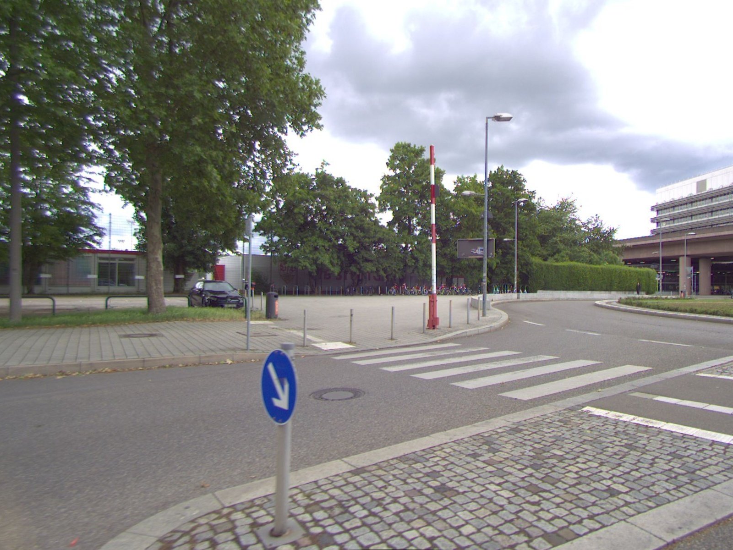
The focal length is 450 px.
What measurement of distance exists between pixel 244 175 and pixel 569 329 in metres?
13.9

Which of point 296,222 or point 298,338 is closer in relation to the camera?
point 298,338

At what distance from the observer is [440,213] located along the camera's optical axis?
46331mm

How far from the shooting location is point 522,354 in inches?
366

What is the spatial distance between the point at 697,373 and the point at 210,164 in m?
13.4

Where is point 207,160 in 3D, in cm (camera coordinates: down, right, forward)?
(-340, -490, 1440)

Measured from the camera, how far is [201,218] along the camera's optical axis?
19248 mm

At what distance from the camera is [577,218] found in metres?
66.7

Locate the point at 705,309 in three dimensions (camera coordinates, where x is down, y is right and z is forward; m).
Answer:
(1.46, 14.93, 18.87)

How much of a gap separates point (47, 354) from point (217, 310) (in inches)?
370

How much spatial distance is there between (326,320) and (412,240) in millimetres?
29573

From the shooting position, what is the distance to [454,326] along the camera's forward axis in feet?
46.2

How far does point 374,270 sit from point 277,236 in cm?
1135

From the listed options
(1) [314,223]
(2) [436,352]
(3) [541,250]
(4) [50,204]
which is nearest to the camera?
(2) [436,352]

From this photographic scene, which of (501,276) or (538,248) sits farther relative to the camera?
(538,248)

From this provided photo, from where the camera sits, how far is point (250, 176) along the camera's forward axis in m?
19.8

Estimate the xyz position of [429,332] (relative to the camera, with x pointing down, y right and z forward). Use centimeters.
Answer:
(163, 187, 1331)

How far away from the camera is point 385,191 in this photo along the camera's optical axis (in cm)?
4573

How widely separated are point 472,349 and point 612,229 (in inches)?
2728

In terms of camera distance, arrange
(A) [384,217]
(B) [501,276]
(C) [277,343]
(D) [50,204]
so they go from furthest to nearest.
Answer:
(B) [501,276], (A) [384,217], (D) [50,204], (C) [277,343]

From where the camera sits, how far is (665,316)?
17728 mm

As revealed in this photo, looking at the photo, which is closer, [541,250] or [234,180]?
[234,180]

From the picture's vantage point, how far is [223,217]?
59.5 ft
